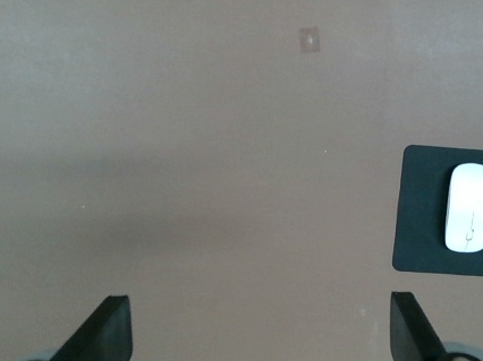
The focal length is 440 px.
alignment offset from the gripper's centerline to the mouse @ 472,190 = Right by 23.1cm, down by 3.6cm.
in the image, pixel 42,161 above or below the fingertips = Above.
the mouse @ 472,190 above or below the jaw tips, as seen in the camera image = Above.
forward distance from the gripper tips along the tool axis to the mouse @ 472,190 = 36.7cm.
